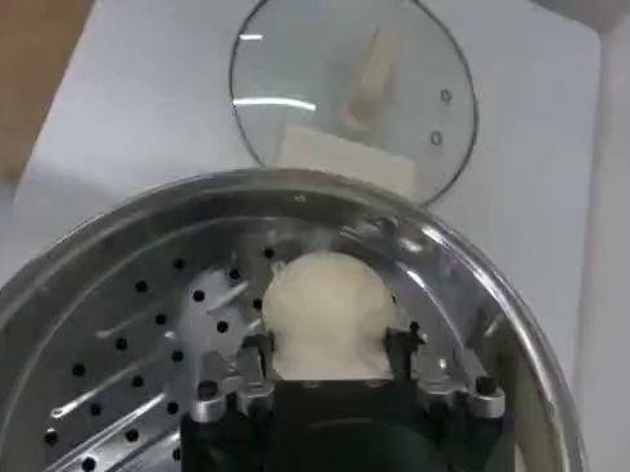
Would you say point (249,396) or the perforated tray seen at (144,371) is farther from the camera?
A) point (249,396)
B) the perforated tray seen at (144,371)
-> B) the perforated tray seen at (144,371)
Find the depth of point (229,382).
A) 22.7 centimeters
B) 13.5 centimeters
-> B) 13.5 centimeters
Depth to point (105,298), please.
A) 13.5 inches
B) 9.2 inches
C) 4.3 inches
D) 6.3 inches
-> B) 9.2 inches
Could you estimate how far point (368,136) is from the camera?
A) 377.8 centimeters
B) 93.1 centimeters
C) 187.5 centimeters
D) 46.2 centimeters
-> D) 46.2 centimeters
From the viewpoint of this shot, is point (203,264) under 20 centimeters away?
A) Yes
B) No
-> B) No
